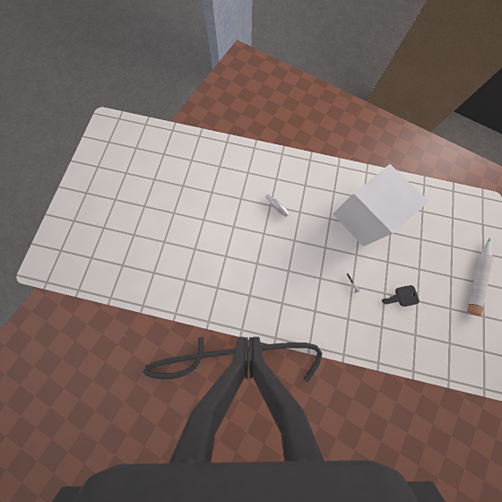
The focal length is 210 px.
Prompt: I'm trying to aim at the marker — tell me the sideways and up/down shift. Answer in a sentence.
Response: You point straight at the marker after moving 11 inches to the right and 0 inches up.

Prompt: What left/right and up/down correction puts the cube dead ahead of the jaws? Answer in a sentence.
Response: The in-plane displacement between the gripper axis and the cube amounts to 5 inches to the right and 4 inches up.

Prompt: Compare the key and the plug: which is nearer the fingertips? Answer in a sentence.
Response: Of the key and the plug, the manipulator's fingertips sit nearer to the plug.

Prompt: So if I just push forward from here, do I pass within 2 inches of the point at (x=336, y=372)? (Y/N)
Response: N

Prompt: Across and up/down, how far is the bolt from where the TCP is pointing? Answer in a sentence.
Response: Getting the TCP in line with the bolt takes 5 inches to the right and 0 inches up.

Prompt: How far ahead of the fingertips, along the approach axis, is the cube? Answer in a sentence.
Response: The approach-axis offset between the TCP and the cube is 4 inches.

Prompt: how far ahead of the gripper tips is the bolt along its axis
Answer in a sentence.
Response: In the gripper's forward direction, the gap from the tips to the bolt measures 4 inches.

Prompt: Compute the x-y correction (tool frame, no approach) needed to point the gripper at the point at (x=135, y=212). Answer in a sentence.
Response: To line the gripper up with the point at (x=135, y=212), it should move 6 inches to the left and 3 inches up.

